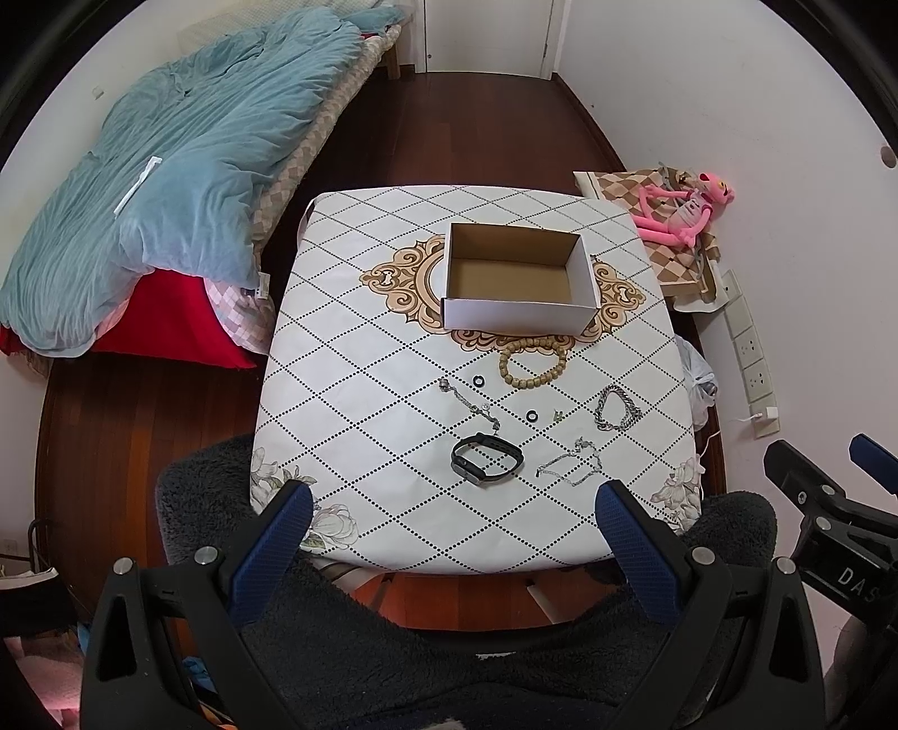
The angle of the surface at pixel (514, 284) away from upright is 89 degrees.
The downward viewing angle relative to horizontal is 67 degrees.
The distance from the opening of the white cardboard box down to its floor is 6.6 cm.
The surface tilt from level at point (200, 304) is 73 degrees.
